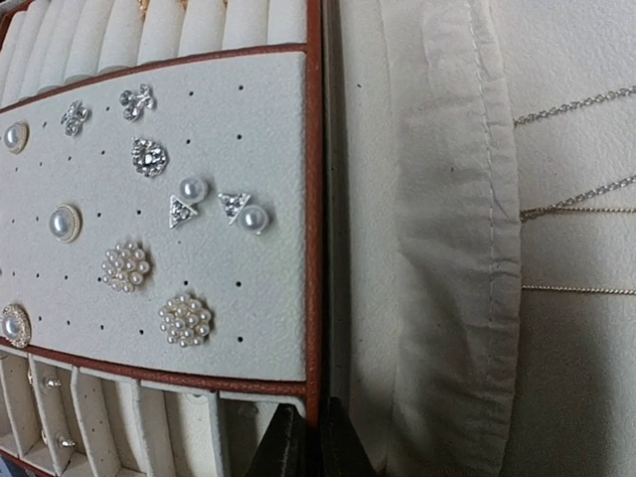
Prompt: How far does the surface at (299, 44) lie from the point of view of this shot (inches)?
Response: 3.4 inches

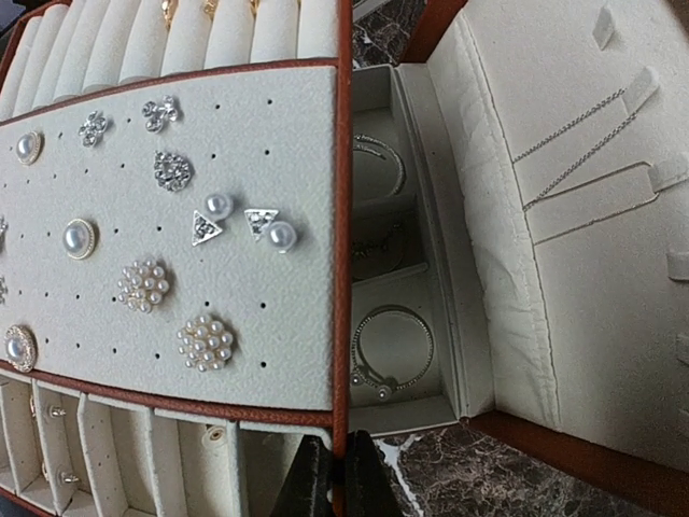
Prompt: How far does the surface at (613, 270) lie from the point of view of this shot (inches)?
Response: 4.1 inches

